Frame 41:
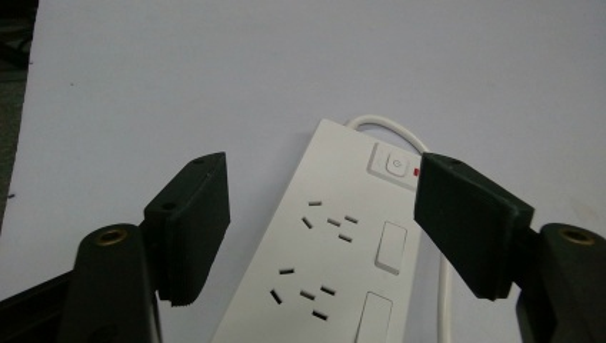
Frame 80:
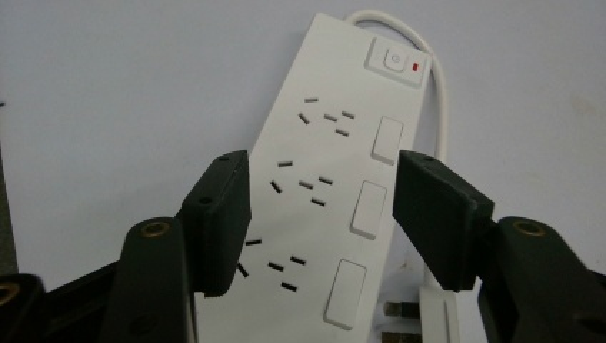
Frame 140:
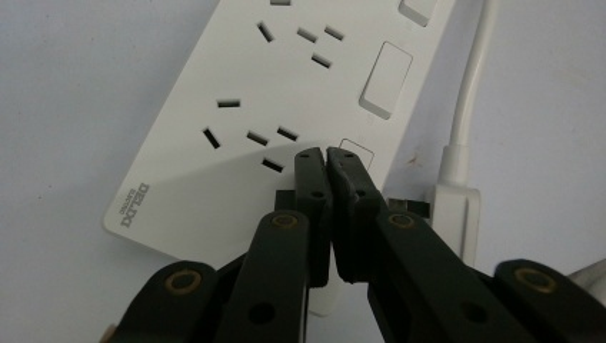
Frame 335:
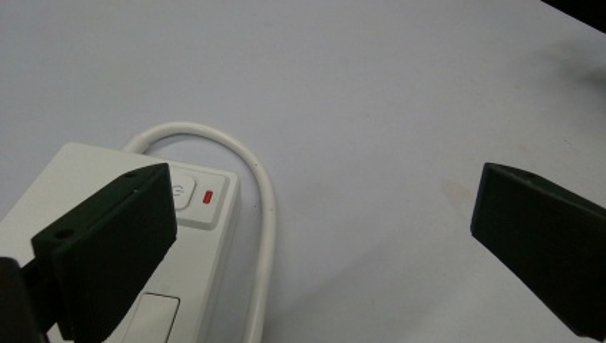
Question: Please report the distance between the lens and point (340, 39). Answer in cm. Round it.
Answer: Approx. 29 cm

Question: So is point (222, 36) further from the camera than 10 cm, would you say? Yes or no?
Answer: Yes

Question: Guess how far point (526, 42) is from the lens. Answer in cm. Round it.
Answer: Approx. 36 cm

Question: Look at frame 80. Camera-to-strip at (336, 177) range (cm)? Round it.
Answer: Approx. 17 cm

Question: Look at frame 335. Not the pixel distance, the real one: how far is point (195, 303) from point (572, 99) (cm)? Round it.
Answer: Approx. 37 cm

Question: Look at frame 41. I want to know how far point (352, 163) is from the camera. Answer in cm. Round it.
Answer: Approx. 21 cm

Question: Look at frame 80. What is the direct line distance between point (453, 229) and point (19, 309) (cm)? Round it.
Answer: Approx. 9 cm

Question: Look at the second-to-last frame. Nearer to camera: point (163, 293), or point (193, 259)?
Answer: Point (163, 293)

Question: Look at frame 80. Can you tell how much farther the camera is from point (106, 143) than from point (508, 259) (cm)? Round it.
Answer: Approx. 12 cm

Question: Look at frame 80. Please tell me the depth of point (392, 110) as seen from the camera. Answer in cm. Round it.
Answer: Approx. 19 cm

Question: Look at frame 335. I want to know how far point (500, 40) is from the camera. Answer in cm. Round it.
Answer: Approx. 35 cm

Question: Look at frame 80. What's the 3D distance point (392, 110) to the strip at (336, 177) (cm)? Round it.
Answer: Approx. 6 cm

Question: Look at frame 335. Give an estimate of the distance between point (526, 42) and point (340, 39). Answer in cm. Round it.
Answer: Approx. 24 cm

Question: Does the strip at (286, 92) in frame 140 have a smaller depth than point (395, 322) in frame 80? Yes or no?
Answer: Yes

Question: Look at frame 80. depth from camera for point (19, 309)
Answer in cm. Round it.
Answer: Approx. 6 cm

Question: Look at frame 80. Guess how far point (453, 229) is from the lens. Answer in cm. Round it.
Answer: Approx. 8 cm

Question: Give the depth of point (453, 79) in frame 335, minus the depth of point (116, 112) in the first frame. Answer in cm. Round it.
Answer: 5 cm

